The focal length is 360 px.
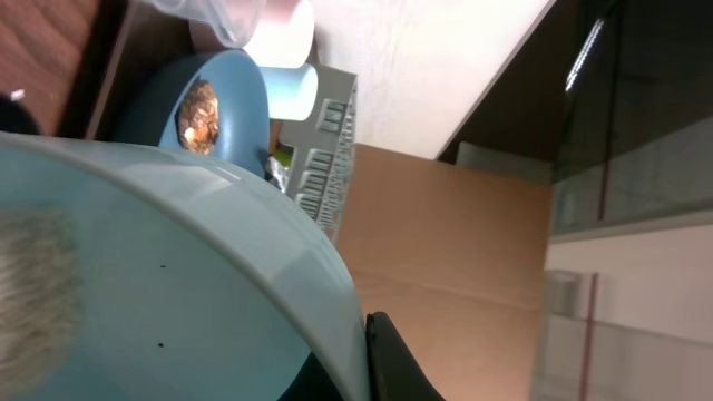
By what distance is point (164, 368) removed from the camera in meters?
0.123

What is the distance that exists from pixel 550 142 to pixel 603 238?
1.119 m

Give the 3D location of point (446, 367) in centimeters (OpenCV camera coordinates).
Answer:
(27.5, 52.1, 113.4)

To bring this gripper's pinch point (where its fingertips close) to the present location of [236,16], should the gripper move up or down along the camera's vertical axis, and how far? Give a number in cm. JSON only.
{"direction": "up", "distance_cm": 11.6}

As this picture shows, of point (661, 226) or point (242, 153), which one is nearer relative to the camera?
point (242, 153)

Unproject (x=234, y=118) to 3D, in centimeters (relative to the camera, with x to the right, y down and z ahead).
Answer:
(-11.9, -7.9, 34.4)

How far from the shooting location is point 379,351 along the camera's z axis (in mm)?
71

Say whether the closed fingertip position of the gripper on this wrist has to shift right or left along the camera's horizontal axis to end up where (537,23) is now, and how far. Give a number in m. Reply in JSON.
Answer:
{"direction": "right", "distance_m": 0.279}

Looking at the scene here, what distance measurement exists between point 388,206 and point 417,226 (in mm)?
118

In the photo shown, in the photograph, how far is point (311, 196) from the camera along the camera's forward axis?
59.2cm

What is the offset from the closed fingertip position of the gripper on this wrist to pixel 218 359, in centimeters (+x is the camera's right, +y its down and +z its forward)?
(-4.8, 2.1, 2.9)

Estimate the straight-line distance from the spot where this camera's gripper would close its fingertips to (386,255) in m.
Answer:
1.113

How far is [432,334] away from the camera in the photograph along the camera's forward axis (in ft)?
3.780

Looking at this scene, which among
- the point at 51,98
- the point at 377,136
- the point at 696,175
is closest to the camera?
the point at 51,98

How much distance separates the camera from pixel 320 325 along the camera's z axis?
0.062 m

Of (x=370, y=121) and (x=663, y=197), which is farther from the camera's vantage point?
(x=663, y=197)

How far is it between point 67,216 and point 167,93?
5.45 inches

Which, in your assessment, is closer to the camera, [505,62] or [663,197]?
[505,62]

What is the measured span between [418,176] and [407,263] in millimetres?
302

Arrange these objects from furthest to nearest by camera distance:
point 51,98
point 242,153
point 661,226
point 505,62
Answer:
point 661,226 → point 505,62 → point 242,153 → point 51,98

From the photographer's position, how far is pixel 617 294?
180.0 centimetres

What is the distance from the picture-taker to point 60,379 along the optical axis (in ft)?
0.365

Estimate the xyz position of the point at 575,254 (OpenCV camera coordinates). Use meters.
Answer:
(1.276, 0.313, 2.117)

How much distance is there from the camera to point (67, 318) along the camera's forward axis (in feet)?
0.373

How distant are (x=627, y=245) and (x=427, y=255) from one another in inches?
47.62

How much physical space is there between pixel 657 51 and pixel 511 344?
1.727m

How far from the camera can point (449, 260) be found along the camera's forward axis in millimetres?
1204
